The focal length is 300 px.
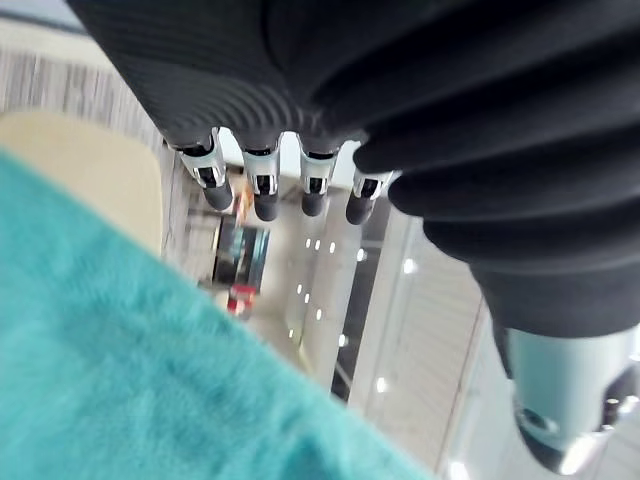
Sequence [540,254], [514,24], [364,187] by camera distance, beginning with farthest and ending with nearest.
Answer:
[364,187] → [540,254] → [514,24]

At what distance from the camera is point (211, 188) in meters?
0.159

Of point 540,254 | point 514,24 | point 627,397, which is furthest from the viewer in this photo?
point 627,397

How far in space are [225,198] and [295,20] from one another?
13.4cm

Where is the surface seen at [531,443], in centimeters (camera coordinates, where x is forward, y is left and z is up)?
(11.5, -7.8, -7.4)

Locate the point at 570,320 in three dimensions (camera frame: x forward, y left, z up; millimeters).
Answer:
(77, -62, -18)

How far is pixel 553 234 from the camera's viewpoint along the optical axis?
5.9 cm

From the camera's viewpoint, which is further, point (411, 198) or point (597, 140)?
point (411, 198)

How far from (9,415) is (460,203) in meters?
0.200

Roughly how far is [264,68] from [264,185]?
10.8 cm

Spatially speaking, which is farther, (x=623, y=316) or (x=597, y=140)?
(x=623, y=316)

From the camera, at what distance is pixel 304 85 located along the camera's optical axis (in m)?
0.063

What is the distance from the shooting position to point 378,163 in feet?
0.228

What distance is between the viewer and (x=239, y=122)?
0.087 m

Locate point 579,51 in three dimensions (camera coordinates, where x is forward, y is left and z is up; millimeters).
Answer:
(40, -33, 26)

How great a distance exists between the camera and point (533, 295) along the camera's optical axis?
7.6 centimetres

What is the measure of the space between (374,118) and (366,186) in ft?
0.341

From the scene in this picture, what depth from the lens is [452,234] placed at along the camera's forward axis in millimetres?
75

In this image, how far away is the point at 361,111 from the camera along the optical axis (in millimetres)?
61

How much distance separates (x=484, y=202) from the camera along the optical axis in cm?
6.0

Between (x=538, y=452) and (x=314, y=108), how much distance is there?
143 mm

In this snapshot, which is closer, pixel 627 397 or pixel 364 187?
pixel 627 397

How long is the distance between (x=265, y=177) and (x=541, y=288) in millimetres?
133
